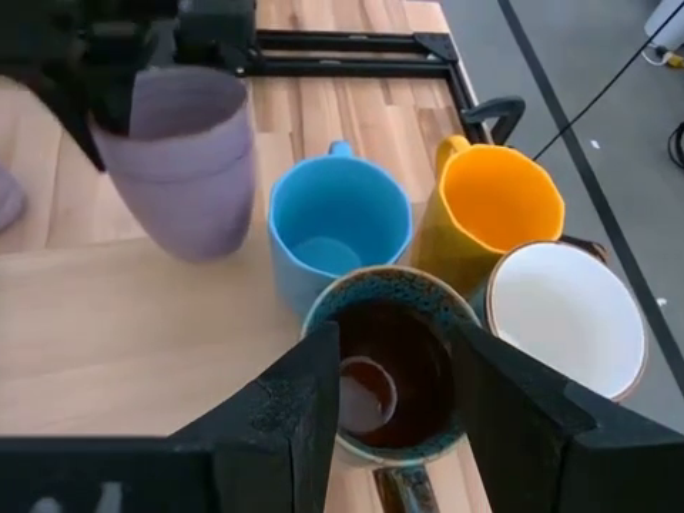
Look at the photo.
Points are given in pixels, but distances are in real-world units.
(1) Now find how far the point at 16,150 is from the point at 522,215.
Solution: 55.7 centimeters.
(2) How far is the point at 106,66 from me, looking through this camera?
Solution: 22.8 centimeters.
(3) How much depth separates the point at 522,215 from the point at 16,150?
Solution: 21.0 centimeters.
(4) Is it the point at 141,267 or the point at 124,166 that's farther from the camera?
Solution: The point at 141,267.
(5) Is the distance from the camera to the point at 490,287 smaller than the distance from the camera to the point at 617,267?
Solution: Yes.
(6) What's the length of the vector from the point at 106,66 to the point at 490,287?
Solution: 22.5 centimeters.
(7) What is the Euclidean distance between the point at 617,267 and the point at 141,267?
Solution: 177.8 centimeters.
